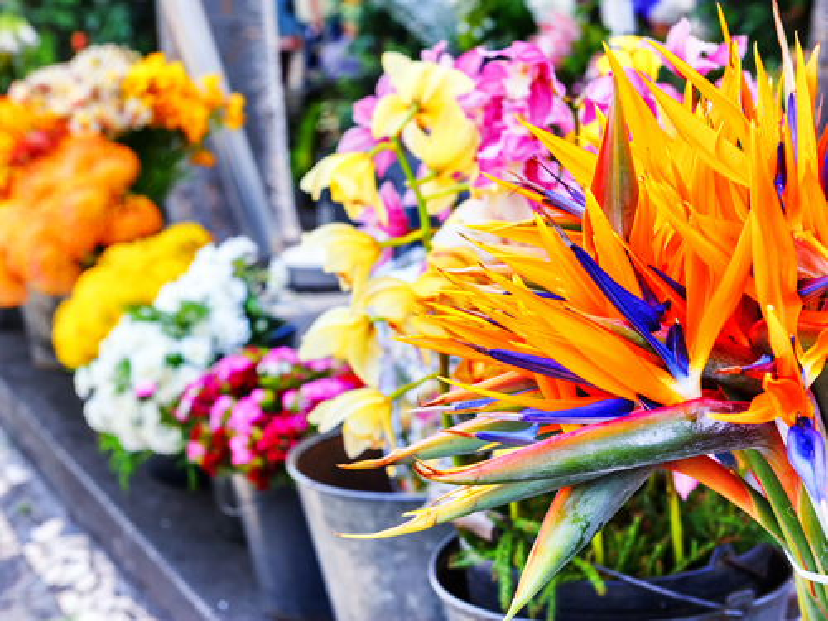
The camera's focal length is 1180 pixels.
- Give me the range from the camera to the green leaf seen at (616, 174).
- 781 mm.
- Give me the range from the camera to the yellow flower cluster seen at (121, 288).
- 1906 mm.
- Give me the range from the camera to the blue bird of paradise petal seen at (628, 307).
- 759 mm.
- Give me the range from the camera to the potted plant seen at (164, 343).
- 1694 mm.
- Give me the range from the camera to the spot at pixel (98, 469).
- 2127 mm.
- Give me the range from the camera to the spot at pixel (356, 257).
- 1037 mm.
